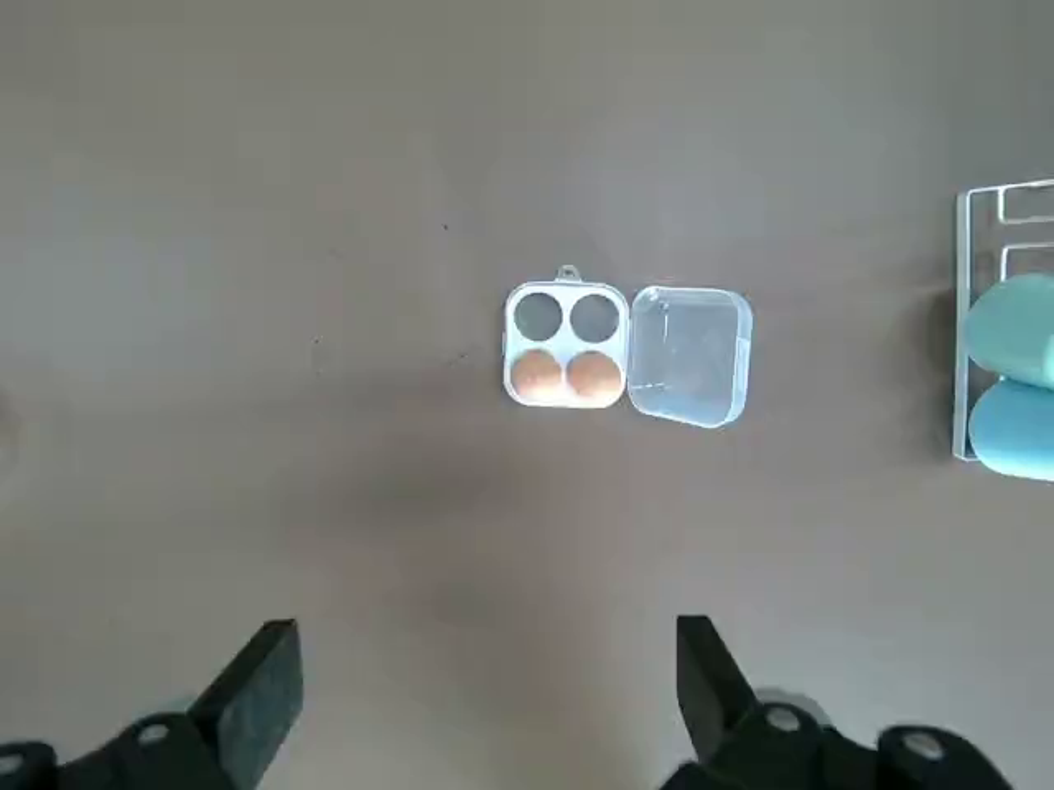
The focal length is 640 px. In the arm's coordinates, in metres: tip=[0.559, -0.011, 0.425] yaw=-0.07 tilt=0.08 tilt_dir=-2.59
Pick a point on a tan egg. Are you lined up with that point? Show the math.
Tan egg: at (595, 377)
Spot straight below the gripper: (549, 390)
Gap right in the image ~ 0.037 m
Gap up in the image ~ 0.011 m
Image right, in the arm's axes = (cos(yaw), sin(yaw)) = (cos(-0.07), sin(-0.07)) = (0.998, -0.070)
Image up, in the arm's axes = (-sin(yaw), cos(yaw)) = (0.070, 0.998)
Move = gap right * image right + gap up * image up = 0.037 * (0.998, -0.070) + 0.011 * (0.070, 0.998) = (0.038, 0.008) m
Goal = tip + move = (0.559, -0.011) + (0.038, 0.008) = (0.597, -0.003) m
Length of the move = sqrt(0.038**2 + 0.008**2) = 0.039 m
Lined up (within 0.02 m)? 0.039 >= 0.02, so no
